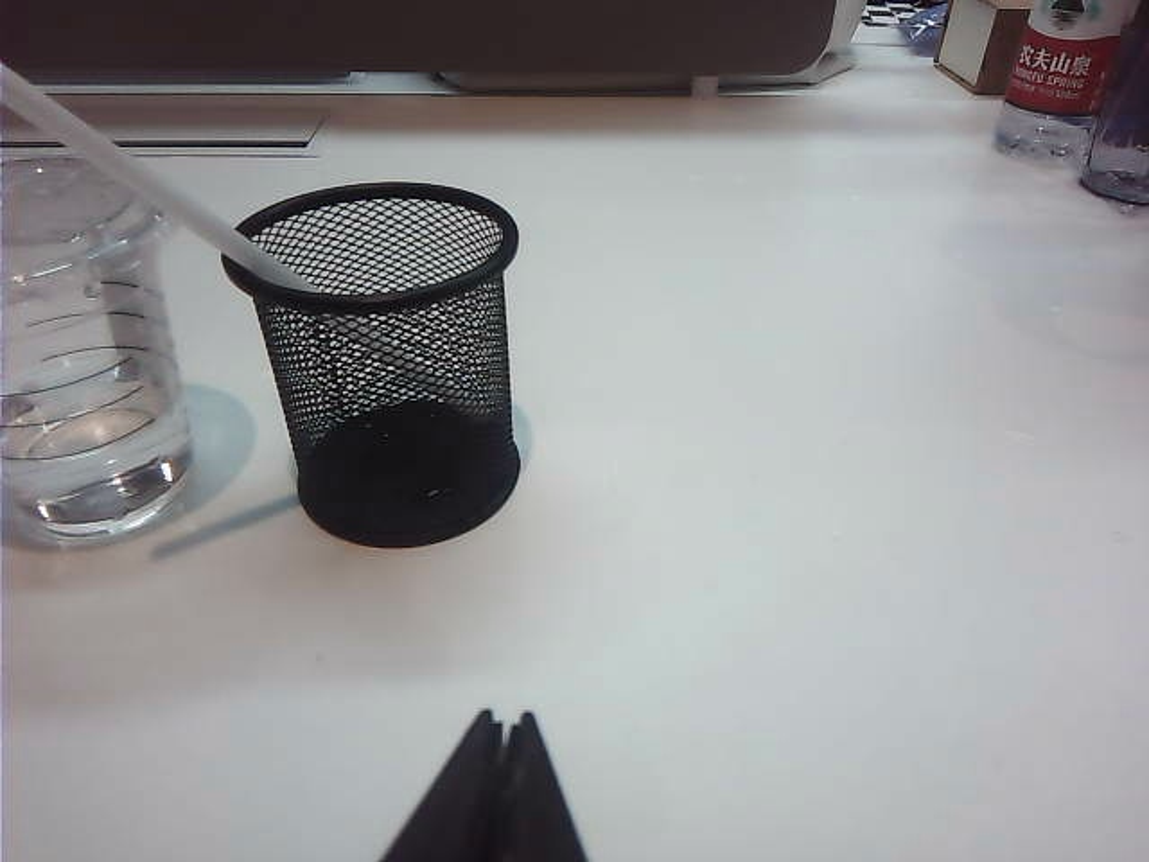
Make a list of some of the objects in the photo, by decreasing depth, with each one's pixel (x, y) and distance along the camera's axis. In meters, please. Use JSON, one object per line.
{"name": "brown cardboard box", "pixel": [981, 40], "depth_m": 0.742}
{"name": "plastic water bottle", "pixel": [1067, 49], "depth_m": 0.565}
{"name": "clear measuring cup", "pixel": [96, 435], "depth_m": 0.263}
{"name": "black mesh pen holder", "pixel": [392, 376], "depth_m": 0.250}

